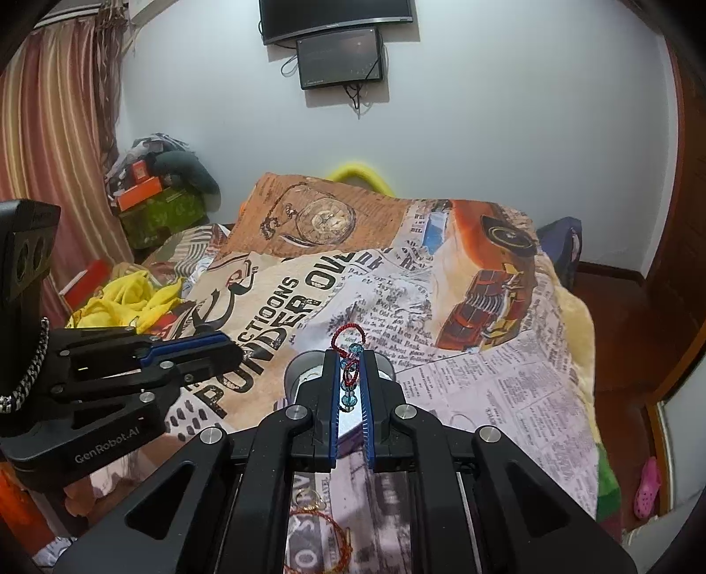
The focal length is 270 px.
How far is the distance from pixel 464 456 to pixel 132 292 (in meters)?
0.736

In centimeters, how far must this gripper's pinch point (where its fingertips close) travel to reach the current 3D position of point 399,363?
16.1

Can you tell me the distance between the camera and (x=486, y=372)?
243 millimetres

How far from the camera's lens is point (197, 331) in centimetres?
30.4

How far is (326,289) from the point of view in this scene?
0.355m

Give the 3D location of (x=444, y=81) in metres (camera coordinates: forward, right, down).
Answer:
(0.903, 0.455, -0.957)

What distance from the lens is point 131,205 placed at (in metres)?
1.130

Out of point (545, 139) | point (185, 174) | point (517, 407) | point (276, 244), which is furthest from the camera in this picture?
point (185, 174)

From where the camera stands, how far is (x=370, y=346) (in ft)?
0.963

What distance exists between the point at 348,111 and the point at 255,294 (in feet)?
3.821

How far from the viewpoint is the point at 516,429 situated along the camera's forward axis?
0.182m

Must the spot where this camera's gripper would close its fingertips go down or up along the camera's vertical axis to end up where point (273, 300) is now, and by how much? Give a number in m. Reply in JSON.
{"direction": "up", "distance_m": 0.025}

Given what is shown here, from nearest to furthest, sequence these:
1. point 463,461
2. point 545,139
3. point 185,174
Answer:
point 463,461 → point 545,139 → point 185,174

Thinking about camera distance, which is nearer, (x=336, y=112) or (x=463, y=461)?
(x=463, y=461)

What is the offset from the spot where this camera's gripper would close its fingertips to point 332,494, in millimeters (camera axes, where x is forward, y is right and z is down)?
(39, -10, 120)

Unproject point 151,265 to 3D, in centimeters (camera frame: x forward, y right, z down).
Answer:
(92.9, -80.4, -10.9)

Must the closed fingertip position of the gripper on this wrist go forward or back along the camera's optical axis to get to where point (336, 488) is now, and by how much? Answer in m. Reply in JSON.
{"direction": "forward", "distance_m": 0.044}

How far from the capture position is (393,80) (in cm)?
96.3

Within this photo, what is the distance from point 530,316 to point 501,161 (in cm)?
112.8

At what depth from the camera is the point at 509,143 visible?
0.990 meters

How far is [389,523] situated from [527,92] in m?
1.520

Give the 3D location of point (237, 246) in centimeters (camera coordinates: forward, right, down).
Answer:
(57.2, -23.8, -10.2)

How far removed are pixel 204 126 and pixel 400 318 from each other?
1.682 meters

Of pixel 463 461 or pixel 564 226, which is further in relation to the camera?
pixel 564 226

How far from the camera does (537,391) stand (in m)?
0.209

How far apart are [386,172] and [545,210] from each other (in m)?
0.893
